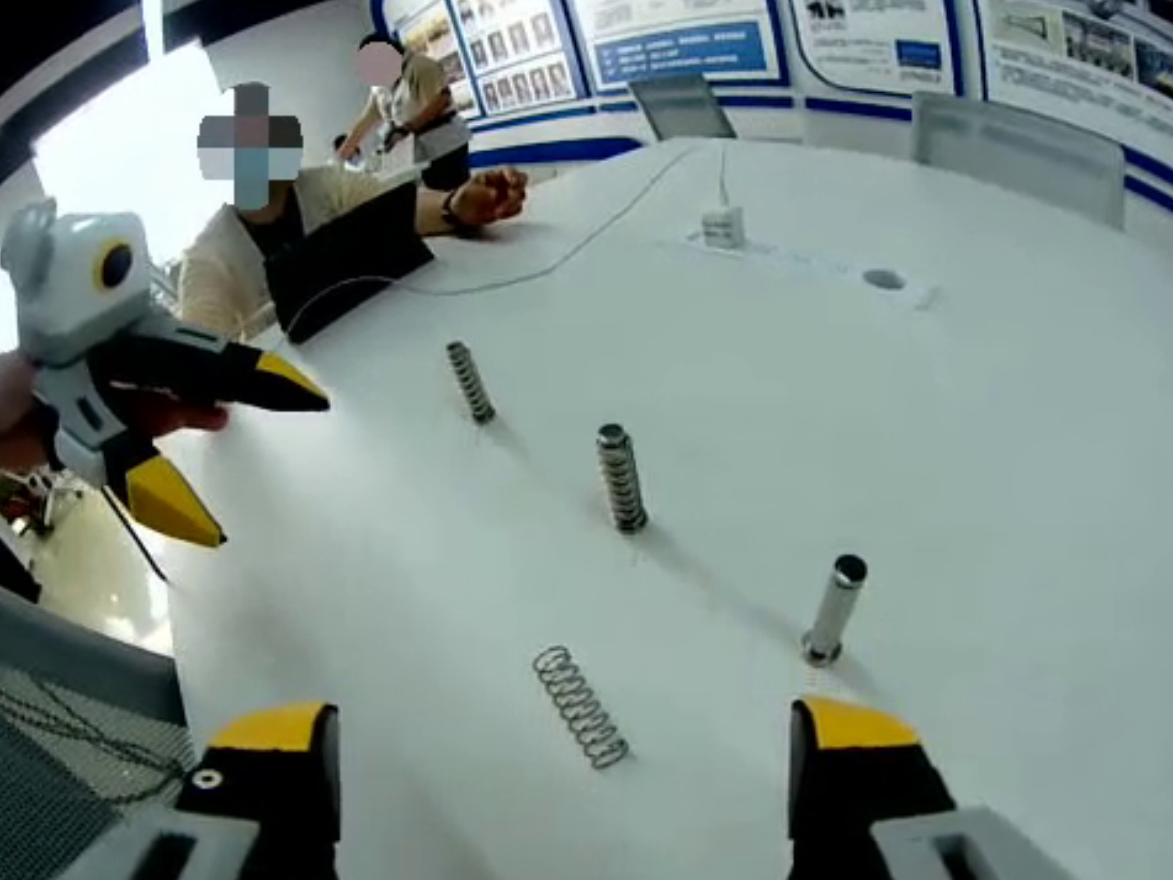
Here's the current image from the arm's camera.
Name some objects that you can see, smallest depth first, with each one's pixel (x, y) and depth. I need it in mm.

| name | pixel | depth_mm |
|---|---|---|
| metal cylindrical pin | [821, 644] | 167 |
| metal coil spring | [600, 740] | 173 |
| metal cylindrical pin | [617, 457] | 215 |
| metal cylindrical pin | [459, 356] | 308 |
| white power adapter | [723, 228] | 444 |
| black laptop | [351, 260] | 583 |
| gray mesh chair | [683, 104] | 1627 |

